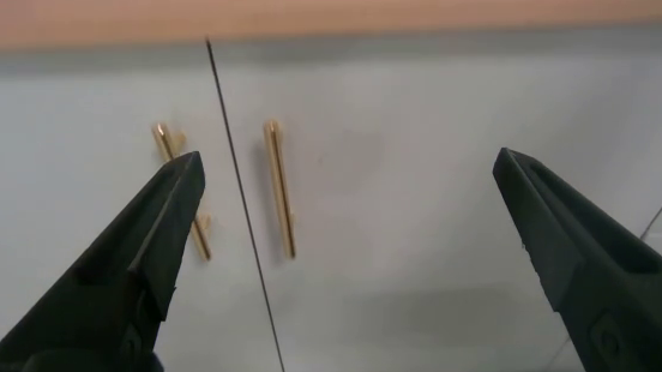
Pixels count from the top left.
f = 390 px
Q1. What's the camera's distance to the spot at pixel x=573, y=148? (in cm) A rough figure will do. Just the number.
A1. 32

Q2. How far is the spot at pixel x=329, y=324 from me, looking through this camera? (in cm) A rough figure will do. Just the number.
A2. 51

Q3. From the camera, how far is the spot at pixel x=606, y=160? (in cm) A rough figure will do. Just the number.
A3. 33

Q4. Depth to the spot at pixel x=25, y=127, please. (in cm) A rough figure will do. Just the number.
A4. 28

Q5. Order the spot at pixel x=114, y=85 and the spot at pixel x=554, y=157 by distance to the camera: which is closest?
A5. spot at pixel x=114, y=85

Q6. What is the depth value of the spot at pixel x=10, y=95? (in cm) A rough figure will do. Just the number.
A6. 26

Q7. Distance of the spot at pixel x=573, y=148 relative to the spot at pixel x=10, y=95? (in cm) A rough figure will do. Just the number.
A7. 43

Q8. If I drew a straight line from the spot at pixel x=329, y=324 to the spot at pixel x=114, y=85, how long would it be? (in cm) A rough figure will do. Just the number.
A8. 38

